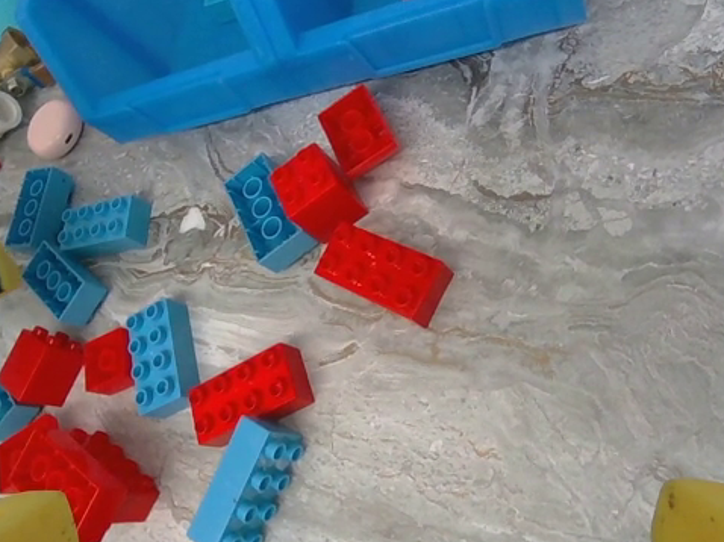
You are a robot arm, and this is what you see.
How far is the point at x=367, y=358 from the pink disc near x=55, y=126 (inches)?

approx. 13.1 inches

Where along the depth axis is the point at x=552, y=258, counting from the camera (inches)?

approx. 10.9 inches

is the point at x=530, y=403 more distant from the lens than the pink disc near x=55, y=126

no

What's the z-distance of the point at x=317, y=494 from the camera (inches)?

approx. 11.4 inches

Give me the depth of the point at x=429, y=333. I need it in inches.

approx. 11.5 inches

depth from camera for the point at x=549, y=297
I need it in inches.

approx. 10.7 inches

